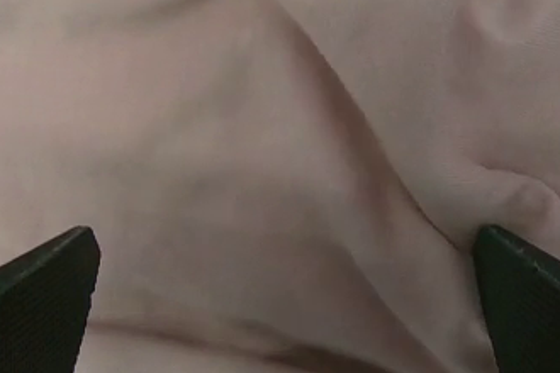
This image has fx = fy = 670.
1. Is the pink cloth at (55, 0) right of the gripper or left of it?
left
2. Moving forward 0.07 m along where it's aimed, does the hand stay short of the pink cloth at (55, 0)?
nope
